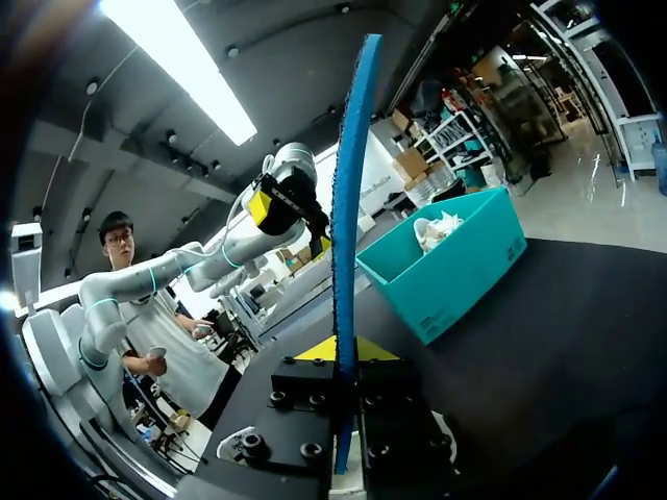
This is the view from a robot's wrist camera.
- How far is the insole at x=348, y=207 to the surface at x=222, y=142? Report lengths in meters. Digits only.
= 4.06
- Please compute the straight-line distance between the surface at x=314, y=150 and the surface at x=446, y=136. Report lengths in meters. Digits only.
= 2.87
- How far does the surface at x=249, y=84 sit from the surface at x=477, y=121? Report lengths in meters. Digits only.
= 3.14
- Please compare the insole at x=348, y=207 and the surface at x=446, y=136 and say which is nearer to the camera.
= insole at x=348, y=207
